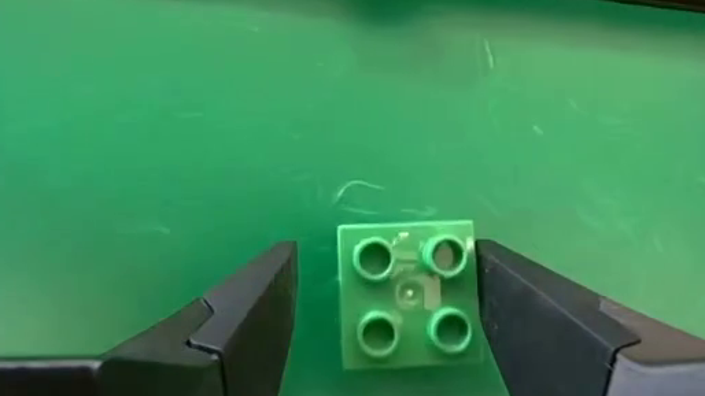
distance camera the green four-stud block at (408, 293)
10.5 cm

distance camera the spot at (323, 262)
12.4 cm

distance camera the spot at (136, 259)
12.2 cm

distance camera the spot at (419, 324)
10.3 cm

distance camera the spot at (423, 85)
13.3 cm

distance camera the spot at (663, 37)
13.9 cm

